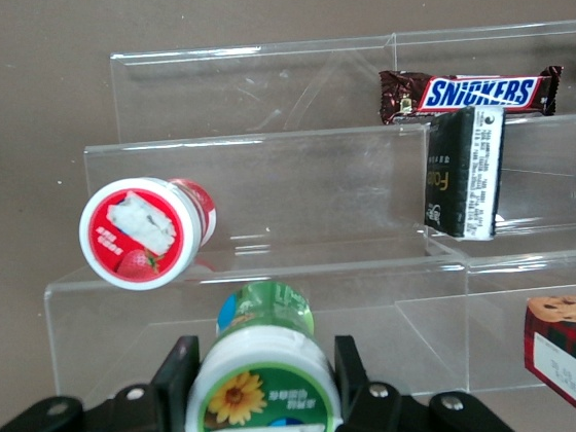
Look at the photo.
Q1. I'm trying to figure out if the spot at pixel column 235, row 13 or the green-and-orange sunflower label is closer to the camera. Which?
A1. the green-and-orange sunflower label

